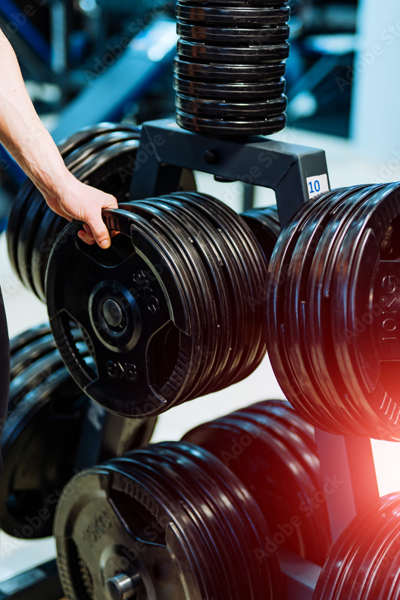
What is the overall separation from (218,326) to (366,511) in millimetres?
387

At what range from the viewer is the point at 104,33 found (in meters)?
6.76

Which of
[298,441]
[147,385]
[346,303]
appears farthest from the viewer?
[298,441]

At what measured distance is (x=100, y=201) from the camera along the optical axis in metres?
1.37

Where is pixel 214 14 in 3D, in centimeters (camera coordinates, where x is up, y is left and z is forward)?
(49, -2, 140)

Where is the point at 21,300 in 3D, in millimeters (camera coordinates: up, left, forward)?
(-2, 802, 3652)

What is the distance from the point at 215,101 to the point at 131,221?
0.29 metres

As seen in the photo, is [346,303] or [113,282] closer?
[346,303]

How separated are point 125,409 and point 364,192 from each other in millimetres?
553

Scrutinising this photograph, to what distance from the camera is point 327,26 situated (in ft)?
27.0

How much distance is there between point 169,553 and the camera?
143 cm

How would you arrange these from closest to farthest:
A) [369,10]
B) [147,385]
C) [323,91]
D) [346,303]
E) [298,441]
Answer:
[346,303] → [147,385] → [298,441] → [369,10] → [323,91]

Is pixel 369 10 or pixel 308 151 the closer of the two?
pixel 308 151

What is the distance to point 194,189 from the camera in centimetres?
186

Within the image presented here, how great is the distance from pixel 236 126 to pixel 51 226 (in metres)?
0.49

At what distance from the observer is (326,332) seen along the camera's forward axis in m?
1.17

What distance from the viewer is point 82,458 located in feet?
5.97

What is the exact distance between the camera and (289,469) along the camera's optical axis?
5.36 ft

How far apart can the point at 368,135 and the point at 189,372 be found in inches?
176

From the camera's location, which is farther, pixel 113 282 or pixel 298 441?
pixel 298 441

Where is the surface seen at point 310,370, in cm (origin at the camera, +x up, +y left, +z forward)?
(-11, -16, 121)

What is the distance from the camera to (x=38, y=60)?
6121 millimetres

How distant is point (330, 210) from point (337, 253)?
4.1 inches
